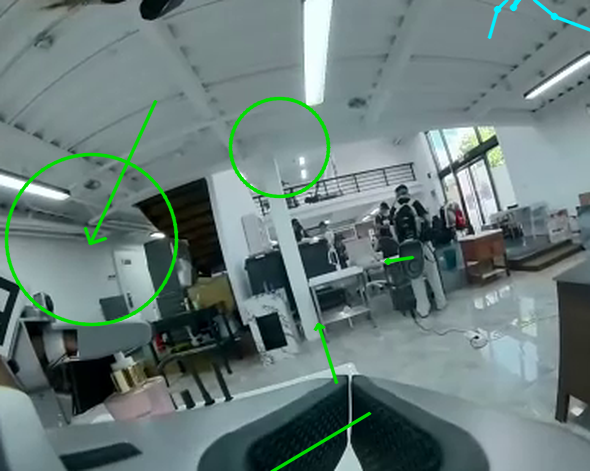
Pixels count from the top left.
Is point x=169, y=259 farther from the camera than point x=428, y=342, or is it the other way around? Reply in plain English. Probably point x=169, y=259.
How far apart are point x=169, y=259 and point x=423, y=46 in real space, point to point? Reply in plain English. Roughly 4.31 m.
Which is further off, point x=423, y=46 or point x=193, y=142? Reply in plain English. That would be point x=193, y=142.
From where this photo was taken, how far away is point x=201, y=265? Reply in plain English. I'd estimate 4.41 m.
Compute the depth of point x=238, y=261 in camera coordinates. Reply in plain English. That's 3.82 m.
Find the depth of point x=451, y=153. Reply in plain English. 4.51 m.
